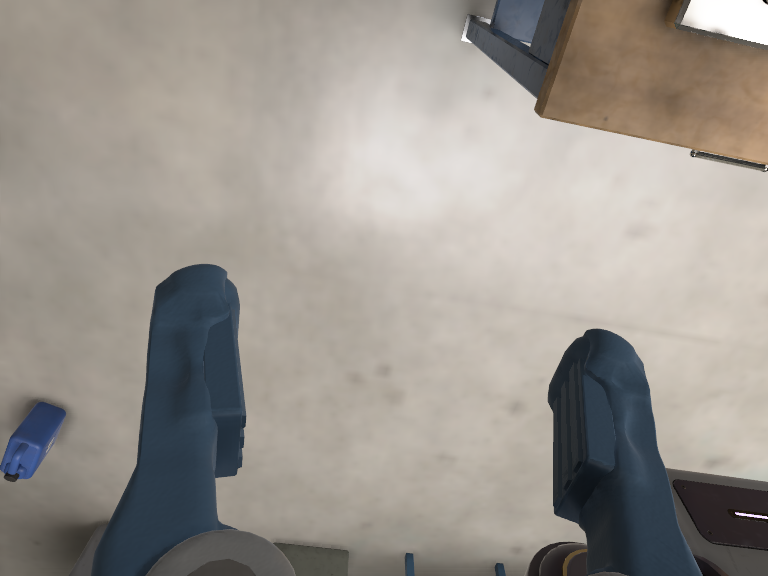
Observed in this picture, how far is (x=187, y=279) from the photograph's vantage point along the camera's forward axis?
0.103m

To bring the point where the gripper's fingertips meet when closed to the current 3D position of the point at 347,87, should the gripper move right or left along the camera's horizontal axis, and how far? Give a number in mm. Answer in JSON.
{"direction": "left", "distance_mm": 113}

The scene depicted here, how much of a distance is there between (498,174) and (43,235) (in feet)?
5.119

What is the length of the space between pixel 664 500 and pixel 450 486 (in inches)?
103.47

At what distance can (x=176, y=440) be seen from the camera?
0.077 meters

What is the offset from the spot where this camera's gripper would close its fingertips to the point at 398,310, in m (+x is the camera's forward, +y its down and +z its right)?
(1.880, 0.074, 0.051)

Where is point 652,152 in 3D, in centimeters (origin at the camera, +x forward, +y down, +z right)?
(169.3, -43.2, 85.7)

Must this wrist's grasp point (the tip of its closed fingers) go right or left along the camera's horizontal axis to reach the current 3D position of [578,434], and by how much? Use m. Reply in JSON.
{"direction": "right", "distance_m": 0.031}

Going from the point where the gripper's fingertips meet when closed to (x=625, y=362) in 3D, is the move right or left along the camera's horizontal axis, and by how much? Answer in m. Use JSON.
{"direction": "right", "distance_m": 0.046}

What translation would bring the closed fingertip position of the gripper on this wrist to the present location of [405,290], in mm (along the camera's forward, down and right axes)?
(1834, -2, 75)

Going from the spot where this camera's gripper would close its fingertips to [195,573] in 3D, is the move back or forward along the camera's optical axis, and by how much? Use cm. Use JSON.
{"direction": "back", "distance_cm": 6.3}

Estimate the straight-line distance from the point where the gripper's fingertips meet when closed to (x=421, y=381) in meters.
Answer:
2.105

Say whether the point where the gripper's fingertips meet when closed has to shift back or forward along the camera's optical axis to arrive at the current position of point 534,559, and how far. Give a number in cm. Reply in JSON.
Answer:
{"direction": "forward", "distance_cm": 21.4}

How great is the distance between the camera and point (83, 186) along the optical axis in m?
1.737

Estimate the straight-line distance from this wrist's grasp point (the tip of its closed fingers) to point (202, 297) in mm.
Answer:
45

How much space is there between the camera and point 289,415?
2.283m

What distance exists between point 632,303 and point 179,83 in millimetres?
1730

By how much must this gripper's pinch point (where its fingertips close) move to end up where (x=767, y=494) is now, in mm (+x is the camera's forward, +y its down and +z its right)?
(292, 150, 295)

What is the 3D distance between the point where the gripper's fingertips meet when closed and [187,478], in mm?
61

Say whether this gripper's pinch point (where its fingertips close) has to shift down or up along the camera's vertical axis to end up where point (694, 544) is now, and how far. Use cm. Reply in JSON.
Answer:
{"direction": "down", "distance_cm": 16.4}
